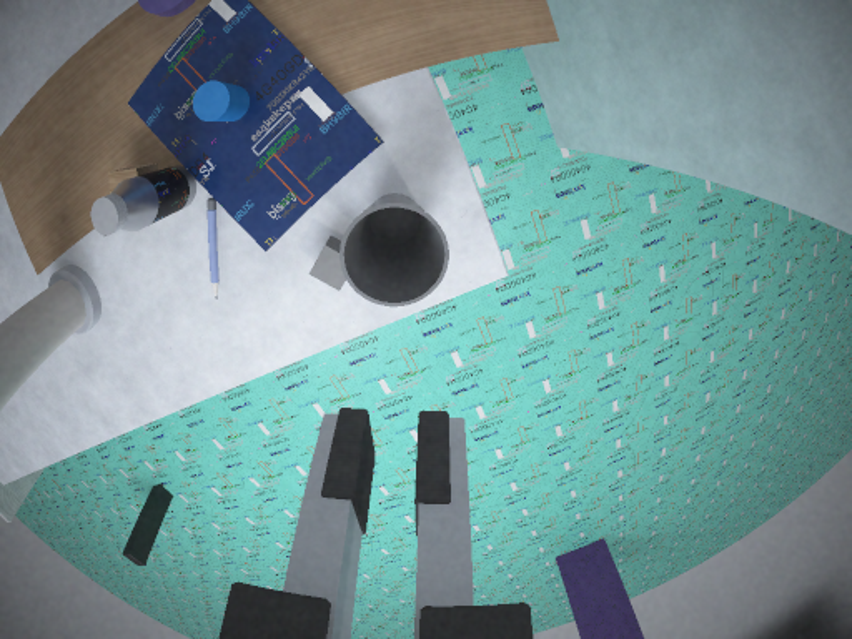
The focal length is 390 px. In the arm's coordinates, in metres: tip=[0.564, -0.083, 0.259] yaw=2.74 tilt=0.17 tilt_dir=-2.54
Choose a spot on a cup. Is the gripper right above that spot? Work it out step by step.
Cup: pixel (395, 252)
Going straight down, the gripper lands at: (394, 220)
Gap right in the image: about 0.000 m
Gap up in the image: about -0.026 m
Image right, in the arm's axes = (cos(yaw), sin(yaw)) = (cos(2.74), sin(2.74)) = (-0.920, 0.391)
Image up, in the arm's axes = (-sin(yaw), cos(yaw)) = (-0.391, -0.920)
Move = gap right * image right + gap up * image up = 0.000 * (-0.920, 0.391) + (-0.026) * (-0.391, -0.920) = (0.010, 0.024) m
New position = tip + move = (0.564, -0.083) + (0.010, 0.024) = (0.574, -0.059) m
Length of the move = sqrt(0.010^2 + 0.024^2) = 0.026 m
Lined up (within 0.02 m)? 0.026 >= 0.02, so no
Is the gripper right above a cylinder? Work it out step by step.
Cylinder: pixel (220, 102)
Going straight down, the gripper lands at: (394, 220)
Gap right in the image: about -0.137 m
Gap up in the image: about 0.120 m
Image right, in the arm's axes = (cos(yaw), sin(yaw)) = (cos(2.74), sin(2.74)) = (-0.920, 0.391)
Image up, in the arm's axes = (-sin(yaw), cos(yaw)) = (-0.391, -0.920)
Move = gap right * image right + gap up * image up = -0.137 * (-0.920, 0.391) + 0.120 * (-0.391, -0.920) = (0.079, -0.164) m
New position = tip + move = (0.564, -0.083) + (0.079, -0.164) = (0.643, -0.247) m
Length of the move = sqrt(0.079^2 + (-0.164)^2) = 0.182 m
Lined up (within 0.02 m)? 0.182 >= 0.02, so no
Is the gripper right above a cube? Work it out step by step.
Cube: pixel (330, 265)
Going straight down, the gripper lands at: (394, 220)
Gap right in the image: about -0.059 m
Gap up in the image: about -0.033 m
Image right, in the arm's axes = (cos(yaw), sin(yaw)) = (cos(2.74), sin(2.74)) = (-0.920, 0.391)
Image up, in the arm's axes = (-sin(yaw), cos(yaw)) = (-0.391, -0.920)
Move = gap right * image right + gap up * image up = -0.059 * (-0.920, 0.391) + (-0.033) * (-0.391, -0.920) = (0.067, 0.007) m
New position = tip + move = (0.564, -0.083) + (0.067, 0.007) = (0.631, -0.076) m
Length of the move = sqrt(0.067^2 + 0.007^2) = 0.067 m
Lined up (within 0.02 m)? 0.067 >= 0.02, so no
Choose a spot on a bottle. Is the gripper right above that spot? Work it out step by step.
Bottle: pixel (143, 200)
Going straight down, the gripper lands at: (394, 220)
Gap right in the image: about -0.199 m
Gap up in the image: about 0.052 m
Image right, in the arm's axes = (cos(yaw), sin(yaw)) = (cos(2.74), sin(2.74)) = (-0.920, 0.391)
Image up, in the arm's axes = (-sin(yaw), cos(yaw)) = (-0.391, -0.920)
Move = gap right * image right + gap up * image up = -0.199 * (-0.920, 0.391) + 0.052 * (-0.391, -0.920) = (0.163, -0.126) m
New position = tip + move = (0.564, -0.083) + (0.163, -0.126) = (0.727, -0.209) m
Length of the move = sqrt(0.163^2 + (-0.126)^2) = 0.206 m
Lined up (within 0.02 m)? 0.206 >= 0.02, so no
